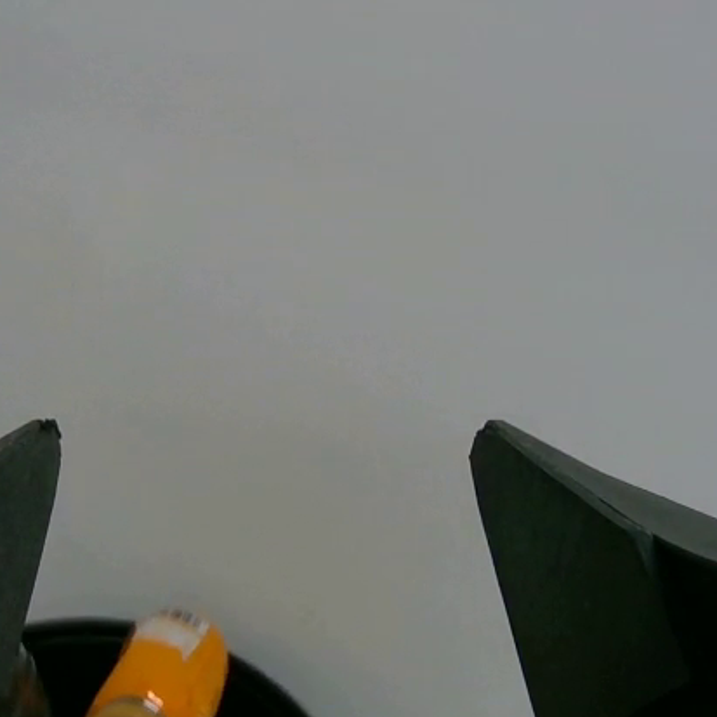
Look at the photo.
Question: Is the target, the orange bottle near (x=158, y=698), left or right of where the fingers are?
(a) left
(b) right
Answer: (a) left

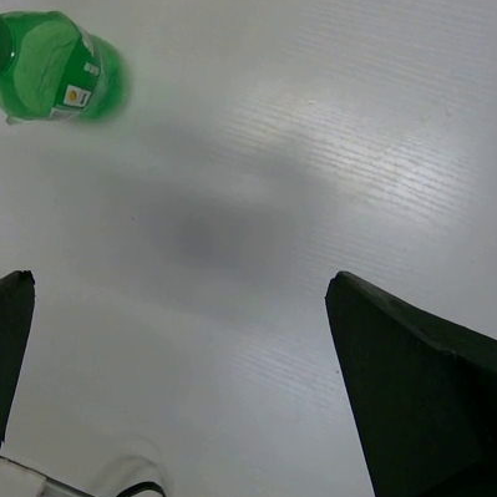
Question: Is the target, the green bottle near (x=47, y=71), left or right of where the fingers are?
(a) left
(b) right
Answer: (a) left

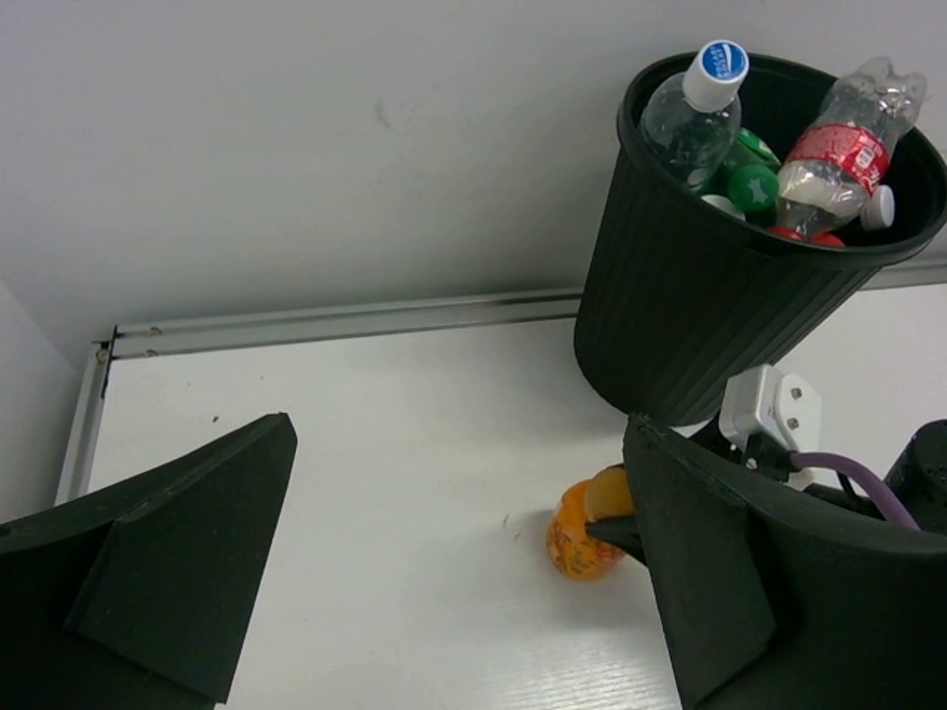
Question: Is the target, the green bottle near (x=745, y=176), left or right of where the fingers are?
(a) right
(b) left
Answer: (a) right

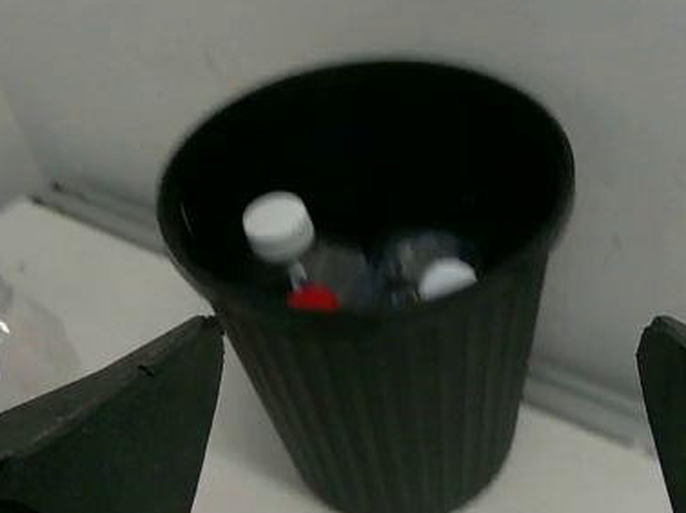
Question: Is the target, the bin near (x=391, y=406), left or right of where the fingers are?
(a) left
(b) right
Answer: (a) left

